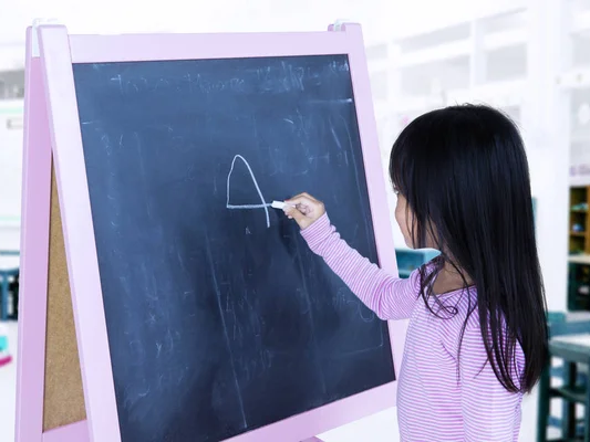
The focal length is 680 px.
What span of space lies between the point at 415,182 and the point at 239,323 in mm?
434

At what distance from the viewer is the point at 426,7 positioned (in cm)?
707

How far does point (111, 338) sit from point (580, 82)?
18.1 feet

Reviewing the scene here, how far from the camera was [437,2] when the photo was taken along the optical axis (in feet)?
22.8

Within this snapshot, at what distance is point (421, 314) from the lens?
4.37 feet

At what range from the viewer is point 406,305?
1.46m

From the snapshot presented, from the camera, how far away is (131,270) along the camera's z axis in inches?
45.7

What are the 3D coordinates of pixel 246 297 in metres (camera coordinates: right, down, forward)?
(-0.10, 0.15, 1.34)

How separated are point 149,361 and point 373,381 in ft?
1.92

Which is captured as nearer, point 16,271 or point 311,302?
point 311,302

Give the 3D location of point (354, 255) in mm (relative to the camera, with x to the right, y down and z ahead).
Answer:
(130, 76, 1470)

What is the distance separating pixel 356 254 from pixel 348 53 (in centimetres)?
47

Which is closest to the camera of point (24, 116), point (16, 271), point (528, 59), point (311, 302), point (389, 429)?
point (24, 116)

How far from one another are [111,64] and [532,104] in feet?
18.3

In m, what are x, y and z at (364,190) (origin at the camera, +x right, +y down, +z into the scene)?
(0.16, -0.07, 1.59)

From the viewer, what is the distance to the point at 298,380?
140 cm

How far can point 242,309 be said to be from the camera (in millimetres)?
1332

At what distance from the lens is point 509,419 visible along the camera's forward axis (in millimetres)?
1172

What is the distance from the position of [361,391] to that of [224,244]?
49 cm

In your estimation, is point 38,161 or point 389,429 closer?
point 38,161

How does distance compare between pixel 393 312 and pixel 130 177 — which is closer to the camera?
pixel 130 177

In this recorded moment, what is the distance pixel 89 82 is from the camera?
44.8 inches

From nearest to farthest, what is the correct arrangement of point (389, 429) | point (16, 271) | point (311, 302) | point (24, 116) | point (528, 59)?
1. point (24, 116)
2. point (311, 302)
3. point (389, 429)
4. point (528, 59)
5. point (16, 271)
